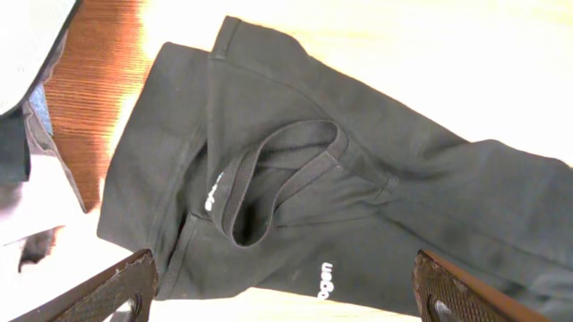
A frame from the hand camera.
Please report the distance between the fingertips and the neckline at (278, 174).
~16.0 centimeters
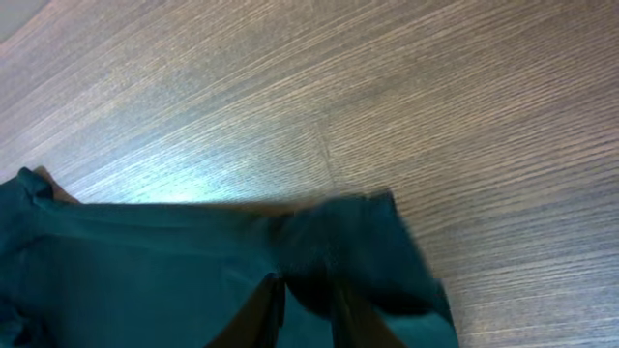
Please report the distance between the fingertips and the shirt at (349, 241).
~12.8 centimeters
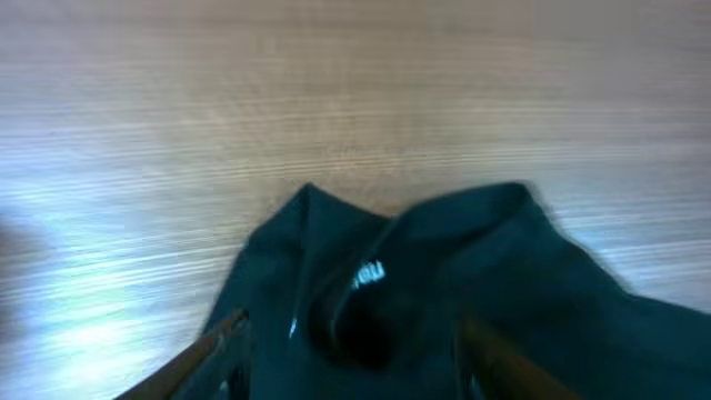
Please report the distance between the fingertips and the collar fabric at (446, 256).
~9.6 centimeters
